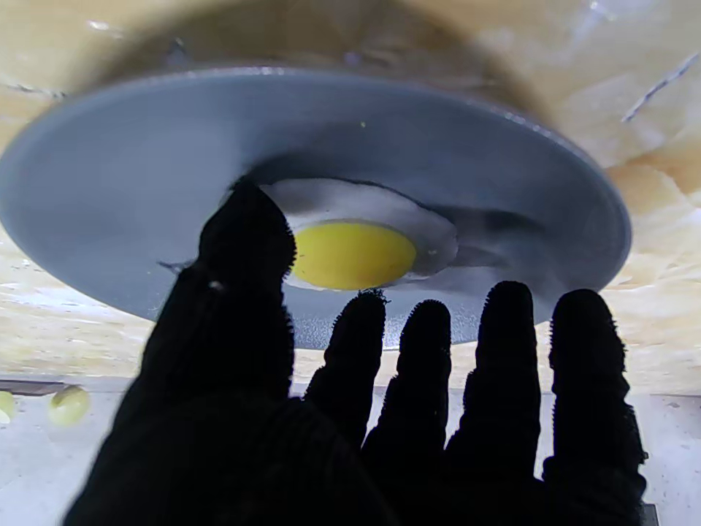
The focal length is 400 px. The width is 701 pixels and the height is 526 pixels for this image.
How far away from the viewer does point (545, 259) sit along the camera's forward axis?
124 millimetres

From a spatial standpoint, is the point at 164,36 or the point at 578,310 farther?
the point at 578,310

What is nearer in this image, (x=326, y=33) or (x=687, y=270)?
(x=326, y=33)

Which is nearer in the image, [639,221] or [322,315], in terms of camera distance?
[639,221]

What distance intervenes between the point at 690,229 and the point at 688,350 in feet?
0.73

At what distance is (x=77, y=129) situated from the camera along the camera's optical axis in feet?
0.26

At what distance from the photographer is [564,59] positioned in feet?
0.26

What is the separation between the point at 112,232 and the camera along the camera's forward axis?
0.12m

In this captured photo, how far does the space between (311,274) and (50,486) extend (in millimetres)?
531

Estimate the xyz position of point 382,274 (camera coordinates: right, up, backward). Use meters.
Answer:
(0.012, -0.004, -0.139)

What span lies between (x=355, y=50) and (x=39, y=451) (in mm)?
605

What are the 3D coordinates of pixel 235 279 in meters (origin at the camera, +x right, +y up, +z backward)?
(-0.021, -0.003, -0.075)

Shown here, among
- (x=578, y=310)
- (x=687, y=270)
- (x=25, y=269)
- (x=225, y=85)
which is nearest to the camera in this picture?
(x=225, y=85)

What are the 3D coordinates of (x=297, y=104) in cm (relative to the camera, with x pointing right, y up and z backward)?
(-1.0, 3.0, -7.7)

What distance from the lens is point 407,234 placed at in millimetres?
119

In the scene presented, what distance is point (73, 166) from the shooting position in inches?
3.52

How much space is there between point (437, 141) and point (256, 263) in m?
0.04

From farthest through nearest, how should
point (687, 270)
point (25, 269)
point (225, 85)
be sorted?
point (25, 269) → point (687, 270) → point (225, 85)

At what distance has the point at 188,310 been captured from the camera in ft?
0.23

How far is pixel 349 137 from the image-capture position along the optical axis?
0.08 m

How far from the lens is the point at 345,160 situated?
91 mm

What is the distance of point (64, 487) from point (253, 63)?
1.898 ft

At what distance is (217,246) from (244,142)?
0.074ft
